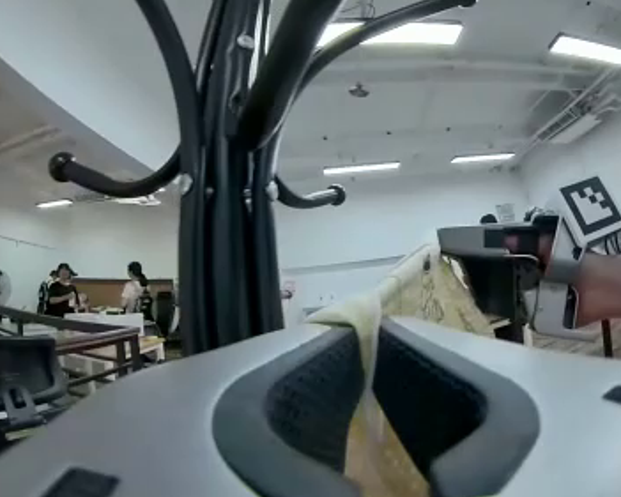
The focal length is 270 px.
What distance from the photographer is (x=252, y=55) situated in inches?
5.68

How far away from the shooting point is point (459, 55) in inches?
88.00

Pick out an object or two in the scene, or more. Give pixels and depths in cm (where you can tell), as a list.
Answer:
- yellow cloth (384, 481)
- black coat stand (236, 128): 13.2 cm

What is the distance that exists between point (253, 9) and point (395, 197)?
521.6 cm

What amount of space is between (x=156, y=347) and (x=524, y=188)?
22.346 feet

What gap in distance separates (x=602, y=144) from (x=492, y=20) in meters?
2.842

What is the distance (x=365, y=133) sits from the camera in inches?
153.17

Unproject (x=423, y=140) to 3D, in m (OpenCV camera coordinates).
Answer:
(1.926, -1.828, 4.026)

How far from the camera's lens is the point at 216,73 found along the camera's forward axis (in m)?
0.137

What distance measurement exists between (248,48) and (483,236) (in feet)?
0.870

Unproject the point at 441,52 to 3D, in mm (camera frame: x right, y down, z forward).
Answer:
(1417, -2175, 2212)

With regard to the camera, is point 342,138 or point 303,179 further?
point 303,179

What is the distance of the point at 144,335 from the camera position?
105.44 inches

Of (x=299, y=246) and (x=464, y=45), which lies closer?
(x=464, y=45)

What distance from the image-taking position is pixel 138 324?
8.748ft

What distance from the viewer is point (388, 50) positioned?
2213mm

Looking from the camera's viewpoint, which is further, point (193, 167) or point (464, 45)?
point (464, 45)

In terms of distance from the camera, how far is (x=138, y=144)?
5.754 feet
